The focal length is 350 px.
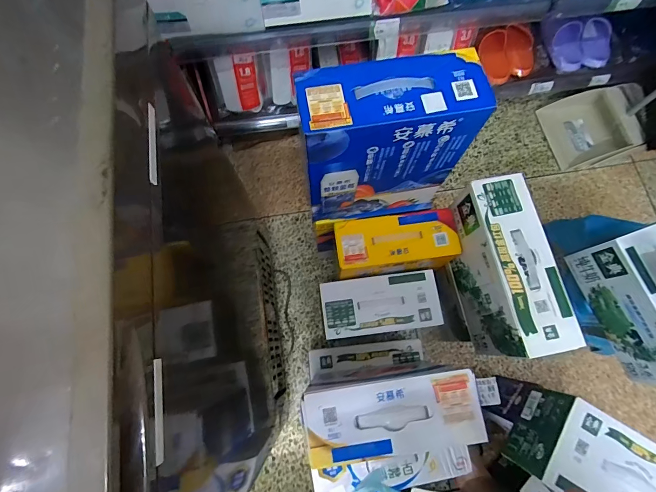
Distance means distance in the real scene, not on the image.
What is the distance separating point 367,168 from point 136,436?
47.2 cm

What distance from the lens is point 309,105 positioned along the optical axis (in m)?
0.468

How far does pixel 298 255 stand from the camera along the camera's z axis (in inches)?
42.47

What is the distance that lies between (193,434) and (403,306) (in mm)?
505

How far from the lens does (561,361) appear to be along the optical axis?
1.008 metres

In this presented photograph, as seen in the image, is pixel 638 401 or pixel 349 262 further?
pixel 638 401

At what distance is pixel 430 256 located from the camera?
30.02 inches

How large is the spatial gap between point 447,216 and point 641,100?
3.522ft

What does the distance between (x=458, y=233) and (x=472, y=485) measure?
1.824 feet

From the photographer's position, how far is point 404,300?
0.824 meters

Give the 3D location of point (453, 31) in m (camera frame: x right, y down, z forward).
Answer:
(0.351, -0.602, 0.968)

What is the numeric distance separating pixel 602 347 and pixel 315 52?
1169mm

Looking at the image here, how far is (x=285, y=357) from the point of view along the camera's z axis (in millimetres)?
980

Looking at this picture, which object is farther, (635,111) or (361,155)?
(635,111)

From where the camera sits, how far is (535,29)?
1.178m

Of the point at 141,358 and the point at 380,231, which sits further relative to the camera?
the point at 380,231

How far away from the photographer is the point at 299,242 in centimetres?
108.6

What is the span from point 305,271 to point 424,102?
2.251 ft

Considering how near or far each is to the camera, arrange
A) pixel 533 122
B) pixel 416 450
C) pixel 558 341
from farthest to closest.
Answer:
pixel 533 122
pixel 416 450
pixel 558 341

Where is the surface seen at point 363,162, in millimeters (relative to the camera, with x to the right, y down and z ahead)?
(57, -133, 550)

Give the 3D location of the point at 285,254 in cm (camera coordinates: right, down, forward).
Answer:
(-13.2, 2.8, 107.5)

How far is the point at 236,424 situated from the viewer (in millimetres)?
691

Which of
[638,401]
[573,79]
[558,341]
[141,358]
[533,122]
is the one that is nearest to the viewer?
[141,358]
